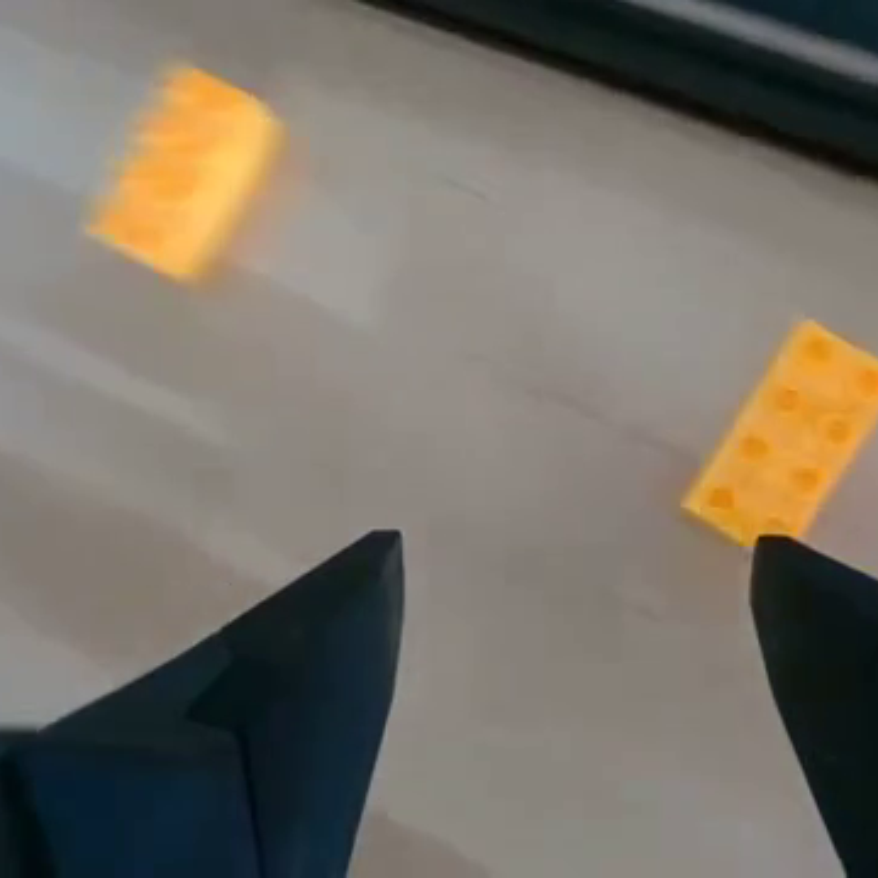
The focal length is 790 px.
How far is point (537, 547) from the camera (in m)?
0.254
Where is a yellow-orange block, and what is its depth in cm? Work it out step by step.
Position in the image: (793, 437)
Endpoints: (731, 538), (854, 344)
Apparent size = √((854 − 731)² + (538 − 344)²) = 230 px
Physical size ≈ 6.5 cm
Distance from the camera = focal length × physical size ÷ apparent size = 790 × 6.5 ÷ 230 = 22.3 cm
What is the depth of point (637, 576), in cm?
24.9
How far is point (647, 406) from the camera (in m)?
0.252
